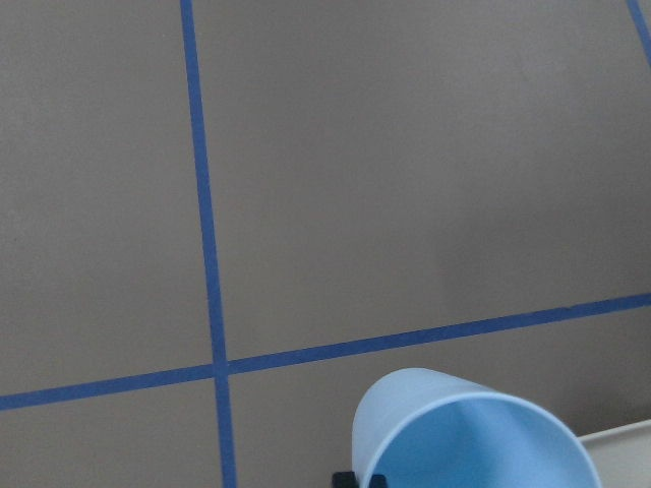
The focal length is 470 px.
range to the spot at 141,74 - 40.6 centimeters
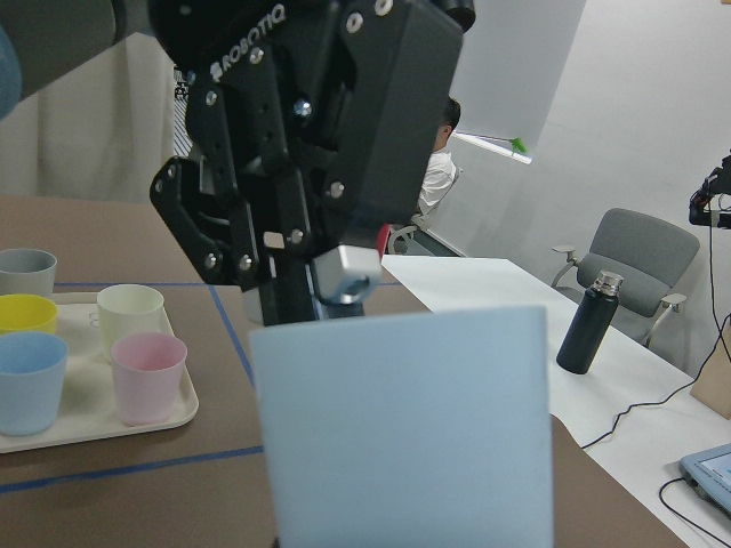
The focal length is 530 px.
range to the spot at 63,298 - 76.2 centimeters
